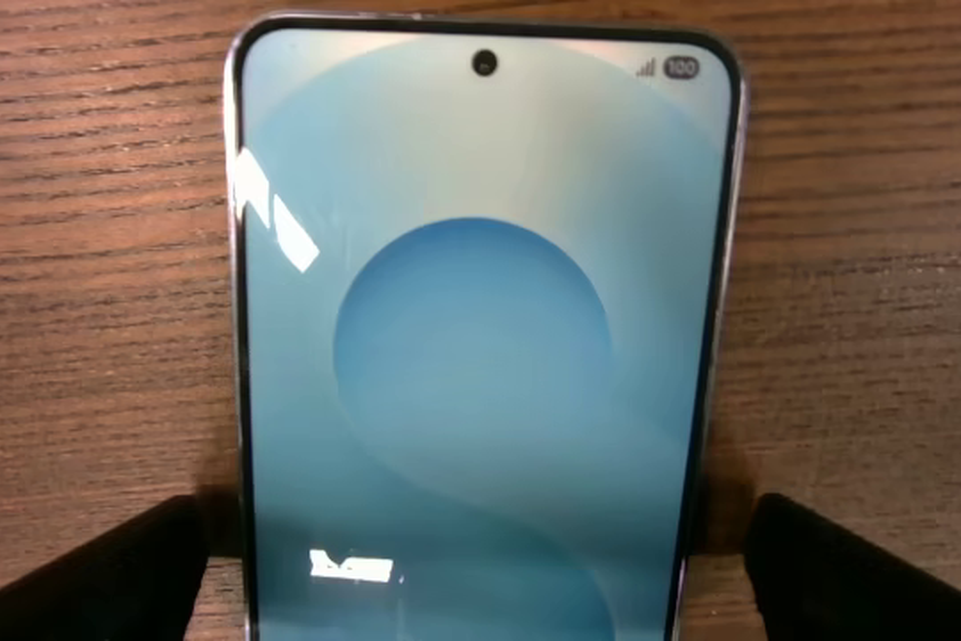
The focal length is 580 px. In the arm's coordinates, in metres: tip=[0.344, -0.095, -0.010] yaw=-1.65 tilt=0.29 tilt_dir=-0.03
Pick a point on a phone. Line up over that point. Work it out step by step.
Phone: pixel (483, 166)
Spot straight below the gripper: (475, 525)
Error right in the picture ~ 0.000 m
Error up in the picture ~ 0.057 m
Picture right, in the arm's axes = (cos(yaw), sin(yaw)) = (cos(-1.65), sin(-1.65)) = (-0.079, -0.997)
Picture up, in the arm's axes = (-sin(yaw), cos(yaw)) = (0.997, -0.079)
Move = error right * picture right + error up * picture up = 0.000 * (-0.079, -0.997) + 0.057 * (0.997, -0.079) = (0.057, -0.005) m
Goal = tip + move = (0.344, -0.095) + (0.057, -0.005) = (0.401, -0.100) m
Distance to move = sqrt(0.057**2 + (-0.005)**2) = 0.057 m
Lined up already (within 0.02 m)? 0.057 >= 0.02, so no
